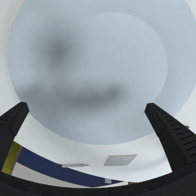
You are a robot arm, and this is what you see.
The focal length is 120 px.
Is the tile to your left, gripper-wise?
No

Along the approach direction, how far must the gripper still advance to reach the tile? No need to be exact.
73mm

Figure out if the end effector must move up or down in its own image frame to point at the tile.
Down

